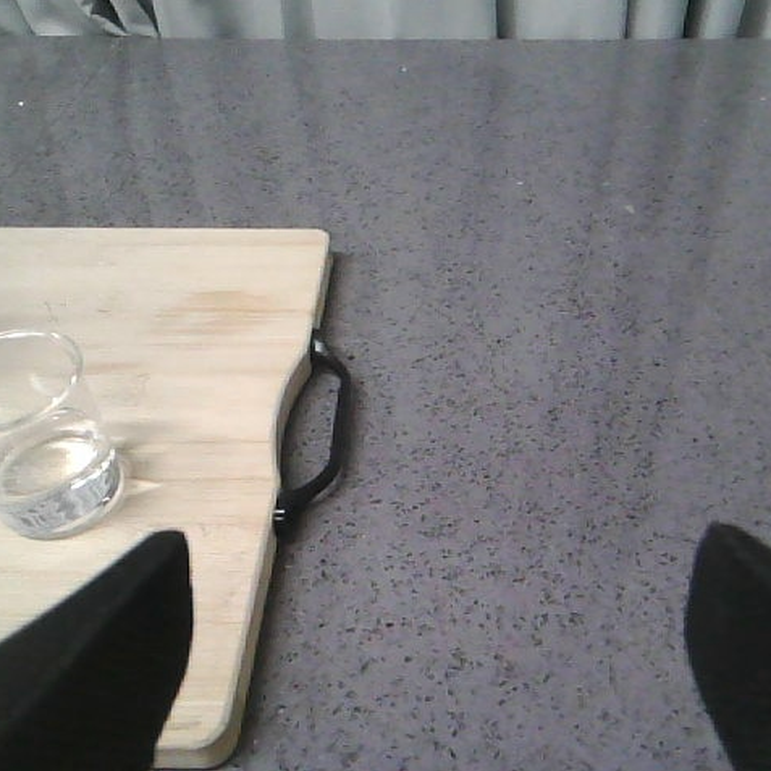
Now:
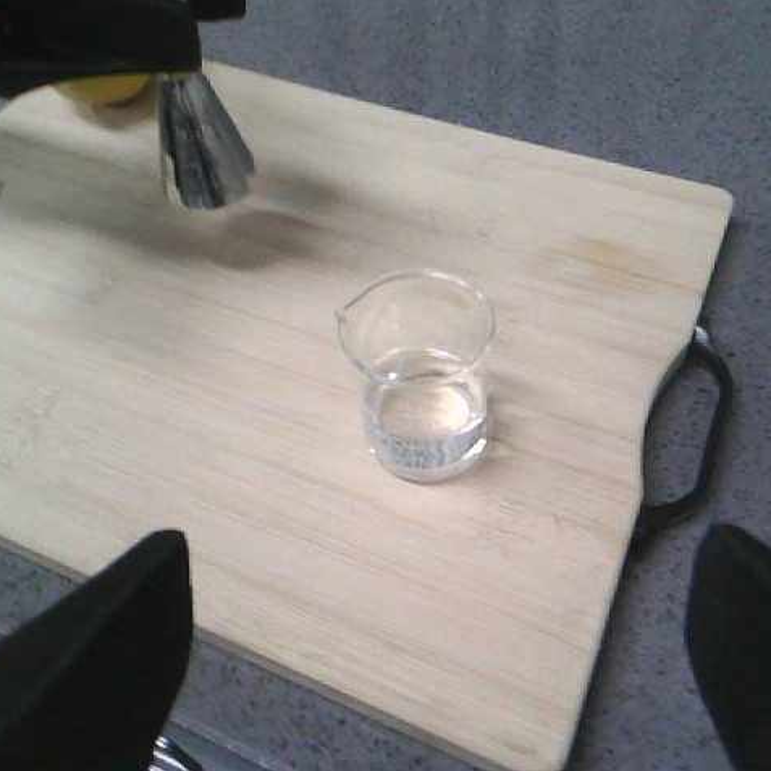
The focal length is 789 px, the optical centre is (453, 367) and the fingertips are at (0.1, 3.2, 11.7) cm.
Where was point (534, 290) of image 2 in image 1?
[159, 345]
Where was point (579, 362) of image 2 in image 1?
[209, 393]
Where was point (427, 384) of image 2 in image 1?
[48, 444]
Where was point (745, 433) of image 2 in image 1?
[371, 414]
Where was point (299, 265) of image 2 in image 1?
out of view
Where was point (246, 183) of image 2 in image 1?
out of view
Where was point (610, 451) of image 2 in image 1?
[245, 456]
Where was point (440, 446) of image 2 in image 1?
[72, 495]
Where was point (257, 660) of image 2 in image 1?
out of view
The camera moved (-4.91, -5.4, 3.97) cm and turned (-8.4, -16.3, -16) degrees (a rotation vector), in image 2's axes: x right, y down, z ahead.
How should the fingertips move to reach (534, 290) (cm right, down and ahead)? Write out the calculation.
Match in image 1: (159, 345)
Lens distortion: small
Without the rotation = (159, 345) rotated by (8.4, 16.3, 16) degrees = (422, 186)
Parallax in x = 422 - 534 = -112 px
Pixels from centre = 422 - 453 = -31 px
Depth = (focal length * move right - pixels from centre * move ahead) / parallax = (789 * (-4.91) - (-31) * 3.97) / (-112) = (-3873.99 - (-123.07)) / (-112) = -3750.92 / (-112) = 33.5 cm
Right of the camera = (x - centre x) * depth / focal length = (534 - 453) * 33.5 / 789 = 3.4 cm
Down from the camera = (y - centre y) * depth / focal length = (290 - 367) * 33.5 / 789 = -3.3 cm
Offset = (right, down, depth) - fingertips = (3.4, -3.3, 33.5) - (0.1, 3.2, 11.7) = (3.3, -6.5, 21.8) cm
Would closing now pinch that exact spot? no
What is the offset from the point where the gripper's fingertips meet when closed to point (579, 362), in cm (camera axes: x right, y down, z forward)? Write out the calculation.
Match in image 1: (209, 393)
Lens distortion: small
Without the rotation = (209, 393) rotated by (8.4, 16.3, 16) degrees = (455, 244)
Parallax in x = 455 - 579 = -124 px
Pixels from centre = 455 - 453 = 2 px
Depth = (focal length * move right - pixels from centre * move ahead) / parallax = (789 * (-4.91) - 2 * 3.97) / (-124) = (-3873.99 - 7.94) / (-124) = -3881.93 / (-124) = 31.3 cm
Right of the camera = (x - centre x) * depth / focal length = (579 - 453) * 31.3 / 789 = 5.0 cm
Down from the camera = (y - centre y) * depth / focal length = (362 - 367) * 31.3 / 789 = -0.2 cm
Offset = (right, down, depth) - fingertips = (5.0, -0.2, 31.3) - (0.1, 3.2, 11.7) = (4.9, -3.4, 19.6) cm
Would closing now pinch that exact spot? no
